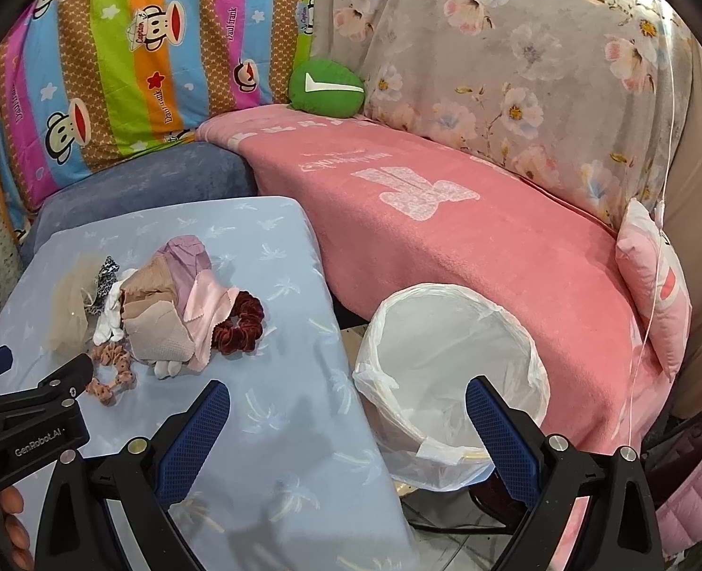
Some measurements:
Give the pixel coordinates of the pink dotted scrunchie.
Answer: (111, 374)
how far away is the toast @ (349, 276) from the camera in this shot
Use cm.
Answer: No toast in this image.
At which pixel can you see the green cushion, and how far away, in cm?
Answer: (326, 87), 108.0 centimetres
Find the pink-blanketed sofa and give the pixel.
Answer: (442, 231)
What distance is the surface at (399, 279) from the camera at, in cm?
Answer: Approx. 50.2 centimetres.
